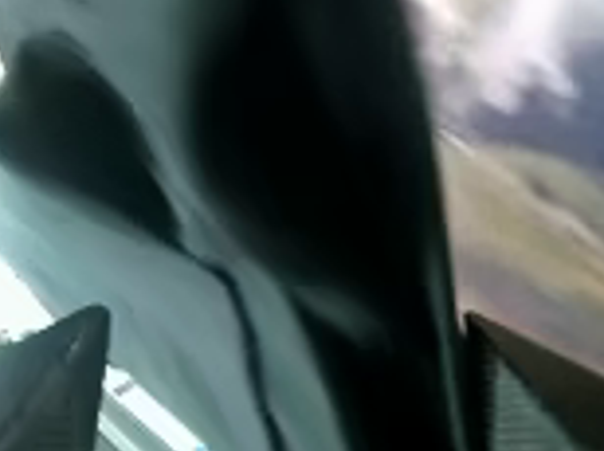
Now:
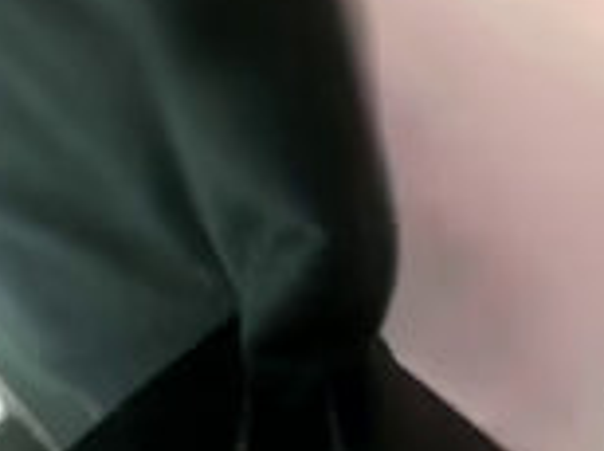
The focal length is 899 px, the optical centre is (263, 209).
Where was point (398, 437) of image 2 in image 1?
on the gripper
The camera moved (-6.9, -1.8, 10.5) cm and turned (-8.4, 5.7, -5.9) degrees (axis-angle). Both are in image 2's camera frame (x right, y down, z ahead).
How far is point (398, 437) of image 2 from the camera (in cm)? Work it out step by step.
In image 1: it moves with the camera, so can't triangulate
Estimated depth: about 11.1 cm
